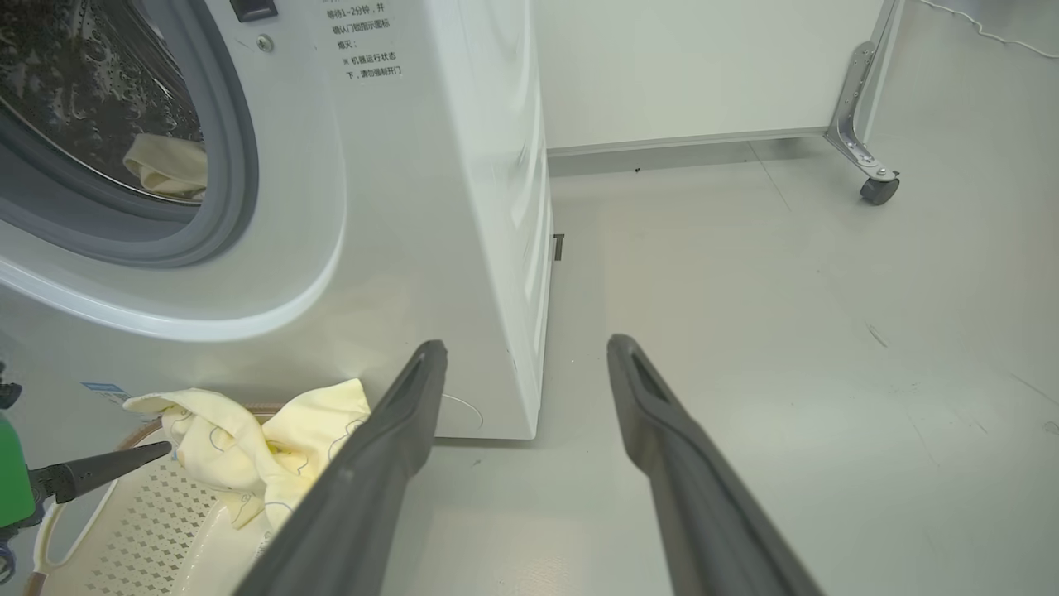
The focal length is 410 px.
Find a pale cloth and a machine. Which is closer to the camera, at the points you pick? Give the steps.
Pale cloth: at (166, 166), depth ~ 38.8 cm
Machine: at (464, 208), depth ~ 25.5 cm
Comparison: 25.5 < 38.8
Closer to the camera: machine
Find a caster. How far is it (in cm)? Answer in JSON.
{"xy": [877, 188], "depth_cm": 73.9}
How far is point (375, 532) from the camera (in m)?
0.064
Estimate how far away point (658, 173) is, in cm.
91.1
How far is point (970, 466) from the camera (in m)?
0.423
